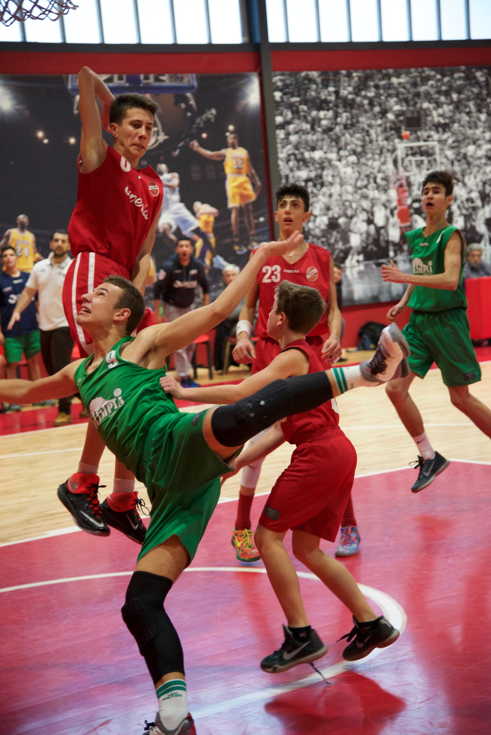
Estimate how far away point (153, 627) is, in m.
6.008
